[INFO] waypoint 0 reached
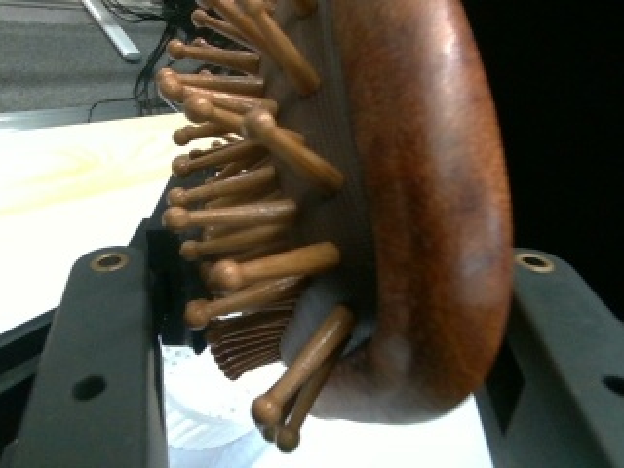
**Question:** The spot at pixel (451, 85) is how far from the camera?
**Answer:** 2.3 inches

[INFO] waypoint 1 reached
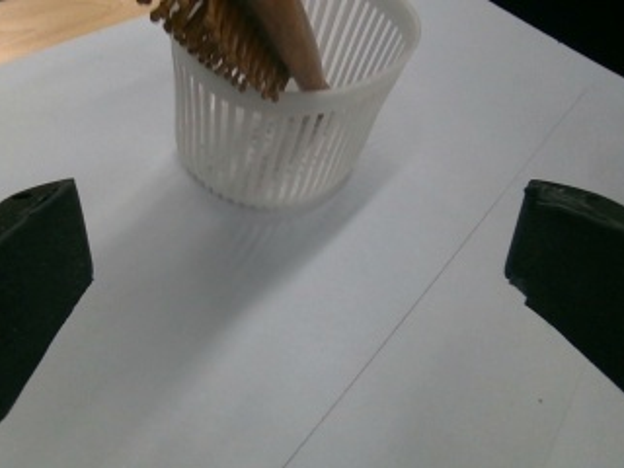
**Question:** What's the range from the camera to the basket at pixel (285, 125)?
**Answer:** 7.5 inches

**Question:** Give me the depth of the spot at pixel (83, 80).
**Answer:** 10.9 inches

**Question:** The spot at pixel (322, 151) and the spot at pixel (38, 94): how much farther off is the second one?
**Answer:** 1.6 inches

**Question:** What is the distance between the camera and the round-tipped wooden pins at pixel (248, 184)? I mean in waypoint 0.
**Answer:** 3.6 inches

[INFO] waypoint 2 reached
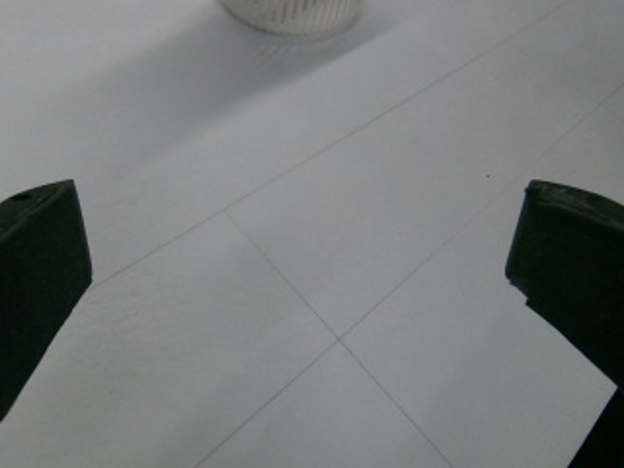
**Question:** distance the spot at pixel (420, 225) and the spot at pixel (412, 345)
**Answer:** 3.0 inches

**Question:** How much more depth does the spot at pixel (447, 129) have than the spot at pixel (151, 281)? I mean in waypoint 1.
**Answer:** 5.3 inches

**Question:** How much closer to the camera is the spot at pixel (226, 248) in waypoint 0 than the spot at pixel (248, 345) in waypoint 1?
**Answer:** 4.7 inches

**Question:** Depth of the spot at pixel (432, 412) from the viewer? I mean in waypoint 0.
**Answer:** 2.7 inches

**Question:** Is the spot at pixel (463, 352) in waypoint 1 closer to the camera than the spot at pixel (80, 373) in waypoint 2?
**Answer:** no

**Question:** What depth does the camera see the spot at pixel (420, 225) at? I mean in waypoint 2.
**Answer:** 10.2 inches

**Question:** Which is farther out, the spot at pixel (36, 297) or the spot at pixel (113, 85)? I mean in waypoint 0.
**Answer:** the spot at pixel (113, 85)

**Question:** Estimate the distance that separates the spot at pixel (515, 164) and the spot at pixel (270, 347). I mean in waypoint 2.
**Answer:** 8.5 inches

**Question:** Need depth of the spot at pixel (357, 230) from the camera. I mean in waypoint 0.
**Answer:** 2.9 inches

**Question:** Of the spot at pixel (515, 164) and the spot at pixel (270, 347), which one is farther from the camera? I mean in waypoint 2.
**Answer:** the spot at pixel (515, 164)

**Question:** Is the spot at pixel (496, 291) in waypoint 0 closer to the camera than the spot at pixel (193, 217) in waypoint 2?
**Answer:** yes

